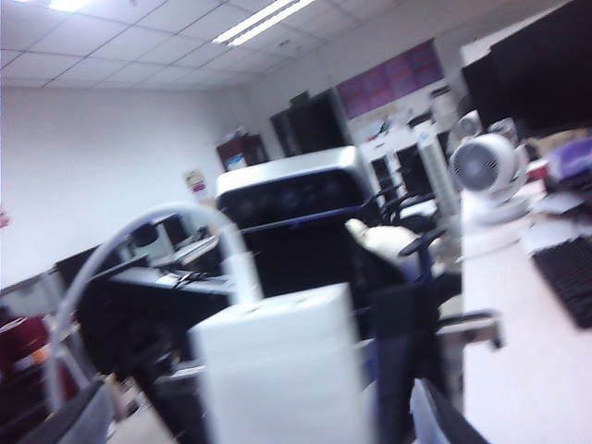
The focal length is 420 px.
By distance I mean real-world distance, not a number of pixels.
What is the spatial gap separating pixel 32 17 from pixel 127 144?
184.5 centimetres

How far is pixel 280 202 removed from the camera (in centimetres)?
20.2

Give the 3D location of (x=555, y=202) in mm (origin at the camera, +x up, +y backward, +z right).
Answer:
(61, -1393, 837)

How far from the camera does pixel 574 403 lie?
0.613 meters

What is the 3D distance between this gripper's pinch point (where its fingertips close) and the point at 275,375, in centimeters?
3.2

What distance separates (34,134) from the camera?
12.728 feet

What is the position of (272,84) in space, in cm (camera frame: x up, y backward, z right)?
(210.4, -650.8, -44.7)

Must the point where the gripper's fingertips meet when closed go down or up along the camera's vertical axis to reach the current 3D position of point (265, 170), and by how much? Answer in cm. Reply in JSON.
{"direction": "up", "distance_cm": 6.1}

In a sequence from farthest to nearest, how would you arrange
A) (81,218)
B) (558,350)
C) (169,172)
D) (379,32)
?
(379,32)
(169,172)
(81,218)
(558,350)

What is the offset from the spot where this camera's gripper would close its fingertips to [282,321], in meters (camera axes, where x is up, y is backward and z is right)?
(0.007, -0.029, 0.003)

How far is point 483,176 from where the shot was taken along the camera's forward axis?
1540mm

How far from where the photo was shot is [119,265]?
1.741 ft

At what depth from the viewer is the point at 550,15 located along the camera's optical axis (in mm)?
1123

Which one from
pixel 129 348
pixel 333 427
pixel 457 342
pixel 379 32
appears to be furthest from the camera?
pixel 379 32

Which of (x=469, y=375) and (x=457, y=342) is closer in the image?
(x=457, y=342)

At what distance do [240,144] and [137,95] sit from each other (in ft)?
4.848

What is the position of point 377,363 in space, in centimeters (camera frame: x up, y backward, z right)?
(-5.9, -17.6, 3.2)

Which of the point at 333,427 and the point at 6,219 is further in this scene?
the point at 6,219

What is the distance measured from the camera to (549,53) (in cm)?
117.6

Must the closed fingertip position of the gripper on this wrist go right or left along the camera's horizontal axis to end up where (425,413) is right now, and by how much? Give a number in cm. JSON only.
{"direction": "right", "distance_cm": 3.6}

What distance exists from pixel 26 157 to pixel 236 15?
2380 mm

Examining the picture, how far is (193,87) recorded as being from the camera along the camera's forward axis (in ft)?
18.505

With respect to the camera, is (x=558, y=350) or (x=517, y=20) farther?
(x=517, y=20)

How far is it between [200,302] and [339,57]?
634.7 cm

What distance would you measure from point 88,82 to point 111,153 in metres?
0.723

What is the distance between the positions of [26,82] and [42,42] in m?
0.675

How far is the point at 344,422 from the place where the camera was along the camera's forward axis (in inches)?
4.84
